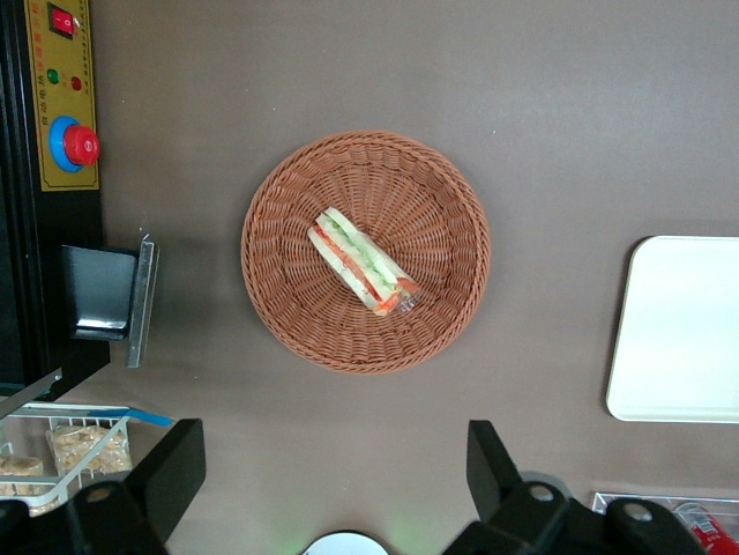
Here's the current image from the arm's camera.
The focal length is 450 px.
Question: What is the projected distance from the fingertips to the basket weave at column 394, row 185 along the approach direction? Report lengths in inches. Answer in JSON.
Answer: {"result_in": 15.9}

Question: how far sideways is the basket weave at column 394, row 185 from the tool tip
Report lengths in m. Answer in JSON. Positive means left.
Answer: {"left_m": -0.041}

